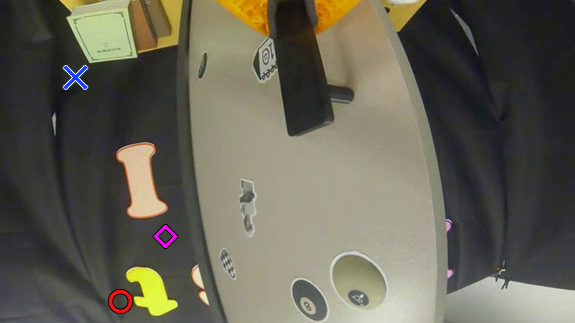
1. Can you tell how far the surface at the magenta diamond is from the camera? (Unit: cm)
55.3
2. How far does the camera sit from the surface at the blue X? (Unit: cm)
48.4
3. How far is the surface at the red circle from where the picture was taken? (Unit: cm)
52.7
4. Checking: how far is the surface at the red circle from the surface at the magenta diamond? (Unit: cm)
31.2
